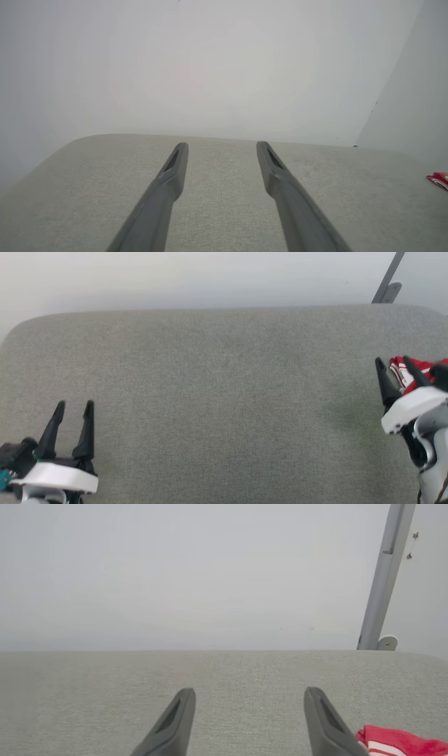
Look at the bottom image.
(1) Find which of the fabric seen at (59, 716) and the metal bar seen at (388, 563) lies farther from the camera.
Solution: metal bar
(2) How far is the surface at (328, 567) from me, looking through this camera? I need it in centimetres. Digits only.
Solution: 50.6
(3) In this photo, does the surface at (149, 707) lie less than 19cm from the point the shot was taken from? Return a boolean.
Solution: false
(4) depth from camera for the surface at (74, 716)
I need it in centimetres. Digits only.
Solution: 32.3
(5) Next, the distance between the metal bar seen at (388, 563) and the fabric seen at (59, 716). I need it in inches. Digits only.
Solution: 24.7
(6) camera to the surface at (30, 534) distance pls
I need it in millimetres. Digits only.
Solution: 537
